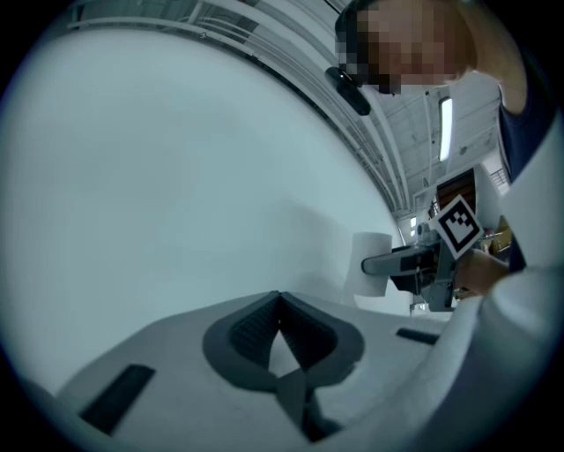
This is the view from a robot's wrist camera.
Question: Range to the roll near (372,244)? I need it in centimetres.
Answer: Approximately 18.2 cm

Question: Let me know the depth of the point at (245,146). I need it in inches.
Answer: Approximately 8.7 in

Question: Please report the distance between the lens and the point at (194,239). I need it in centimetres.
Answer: Approximately 12.4 cm

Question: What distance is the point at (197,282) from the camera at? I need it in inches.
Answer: Approximately 4.4 in

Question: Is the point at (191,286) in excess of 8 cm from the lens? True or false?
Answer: True

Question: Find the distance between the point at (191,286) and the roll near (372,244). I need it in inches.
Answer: Approximately 9.5 in

